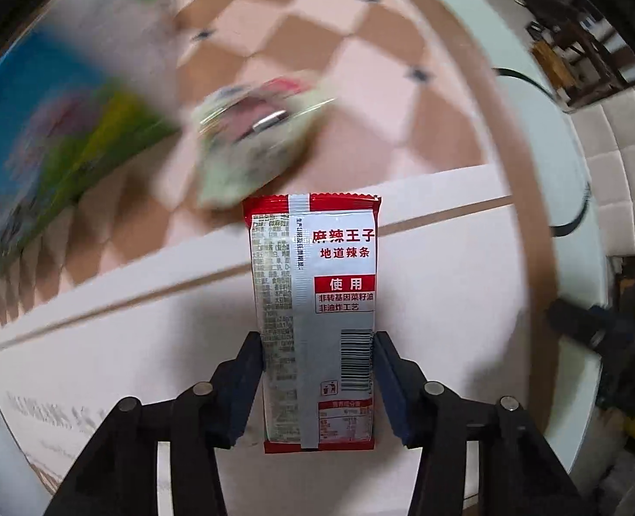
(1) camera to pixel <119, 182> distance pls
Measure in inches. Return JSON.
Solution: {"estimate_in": 4.7}
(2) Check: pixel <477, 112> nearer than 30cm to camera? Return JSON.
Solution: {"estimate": true}
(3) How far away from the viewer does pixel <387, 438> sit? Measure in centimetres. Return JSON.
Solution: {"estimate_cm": 11.7}
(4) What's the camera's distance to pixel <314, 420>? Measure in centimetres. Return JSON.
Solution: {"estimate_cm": 11.3}
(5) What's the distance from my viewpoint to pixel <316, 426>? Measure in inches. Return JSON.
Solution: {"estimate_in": 4.4}
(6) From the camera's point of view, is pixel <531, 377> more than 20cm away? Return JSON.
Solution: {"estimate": false}
